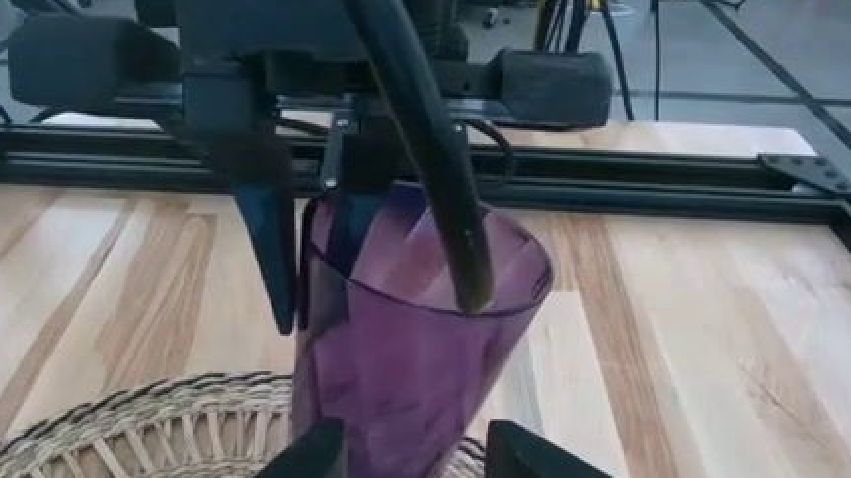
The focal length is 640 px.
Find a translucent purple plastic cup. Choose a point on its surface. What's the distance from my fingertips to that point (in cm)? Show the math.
Where the fingertips would meet: at (418, 441), depth ≈ 10.9 cm
Translucent purple plastic cup: at (401, 360), depth ≈ 19.6 cm
Ahead = object depth - fingertip depth = 19.6 - 10.9 = 8.7 cm
Right of the fingertips ≈ 0.3 cm
Down from the fingertips ≈ -1.0 cm
Total distance = √(ahead² + right² + down²) = √(8.7² + 0.3² + (-1.0)²) = 8.8 cm
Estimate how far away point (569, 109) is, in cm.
19.1
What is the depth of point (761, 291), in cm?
46.4
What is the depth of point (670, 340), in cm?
42.5
